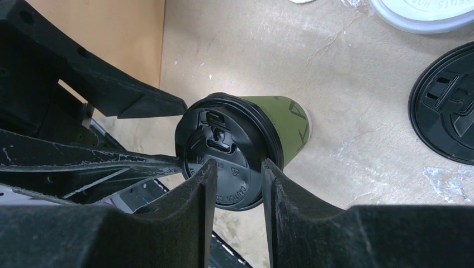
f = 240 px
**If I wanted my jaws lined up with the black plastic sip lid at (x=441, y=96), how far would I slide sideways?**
Maybe 6 in to the right.

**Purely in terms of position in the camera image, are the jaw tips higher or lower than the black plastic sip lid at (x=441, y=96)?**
The jaw tips are lower in the camera image.

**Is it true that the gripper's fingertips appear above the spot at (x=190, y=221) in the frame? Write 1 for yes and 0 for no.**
1.

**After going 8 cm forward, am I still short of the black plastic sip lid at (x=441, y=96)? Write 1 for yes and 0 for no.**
0

